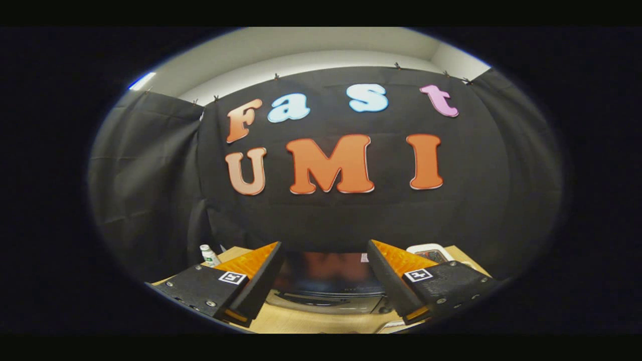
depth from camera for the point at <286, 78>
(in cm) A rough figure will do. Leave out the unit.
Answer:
77
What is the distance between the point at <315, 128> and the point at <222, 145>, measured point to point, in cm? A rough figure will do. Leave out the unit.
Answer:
64
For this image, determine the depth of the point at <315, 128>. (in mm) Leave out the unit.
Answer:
745
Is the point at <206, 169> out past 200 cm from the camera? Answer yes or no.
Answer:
no
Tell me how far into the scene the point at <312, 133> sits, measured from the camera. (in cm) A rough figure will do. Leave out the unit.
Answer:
75
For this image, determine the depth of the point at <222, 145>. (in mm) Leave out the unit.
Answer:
896
